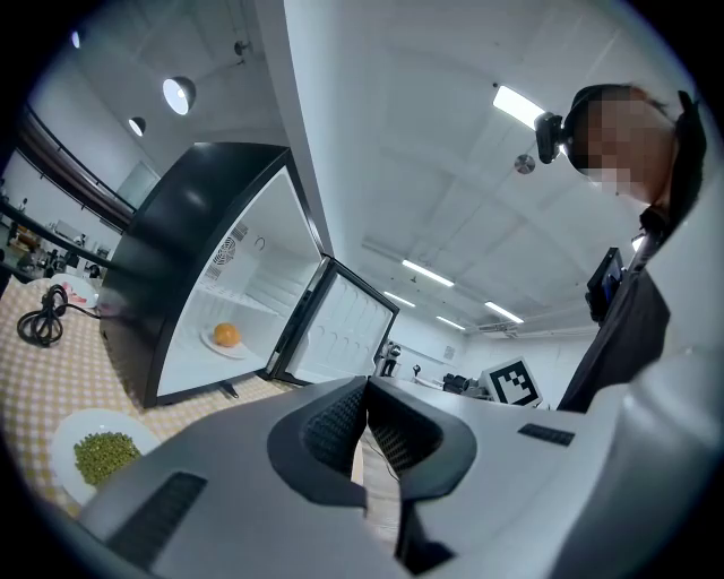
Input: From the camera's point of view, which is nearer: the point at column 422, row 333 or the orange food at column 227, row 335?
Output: orange food at column 227, row 335
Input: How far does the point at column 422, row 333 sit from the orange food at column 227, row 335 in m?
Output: 6.34
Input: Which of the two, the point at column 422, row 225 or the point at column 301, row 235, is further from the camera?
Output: point at column 422, row 225
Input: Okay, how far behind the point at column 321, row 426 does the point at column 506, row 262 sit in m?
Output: 3.14
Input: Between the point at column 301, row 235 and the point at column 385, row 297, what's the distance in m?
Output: 0.46
